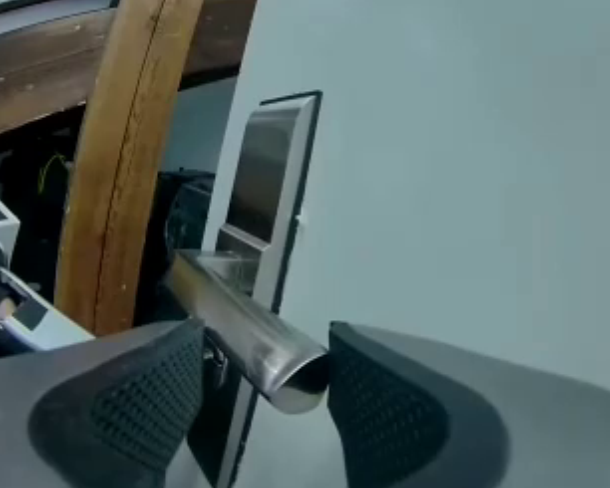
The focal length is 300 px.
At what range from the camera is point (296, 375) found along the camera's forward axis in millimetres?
95

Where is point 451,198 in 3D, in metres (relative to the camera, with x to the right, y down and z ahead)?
(0.061, -0.017, 0.120)

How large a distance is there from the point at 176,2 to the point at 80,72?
10.43 inches

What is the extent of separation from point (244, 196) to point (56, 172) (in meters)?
1.306

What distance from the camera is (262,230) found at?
19.9cm

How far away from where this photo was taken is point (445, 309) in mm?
121

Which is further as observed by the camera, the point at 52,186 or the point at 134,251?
the point at 52,186

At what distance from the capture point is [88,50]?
0.470 meters

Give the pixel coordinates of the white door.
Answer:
(597,74)

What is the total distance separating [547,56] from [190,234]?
3.906ft

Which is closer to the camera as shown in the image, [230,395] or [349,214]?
[349,214]

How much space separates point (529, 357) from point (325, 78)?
7.11 inches

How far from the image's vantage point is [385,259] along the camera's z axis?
0.142m

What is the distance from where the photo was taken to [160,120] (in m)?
0.496

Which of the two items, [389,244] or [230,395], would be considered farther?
[230,395]

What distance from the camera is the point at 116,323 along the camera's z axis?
1.792ft

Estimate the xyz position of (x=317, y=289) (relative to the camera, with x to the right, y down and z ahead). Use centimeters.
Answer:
(0.7, 2.6, 17.3)

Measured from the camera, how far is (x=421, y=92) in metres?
0.128
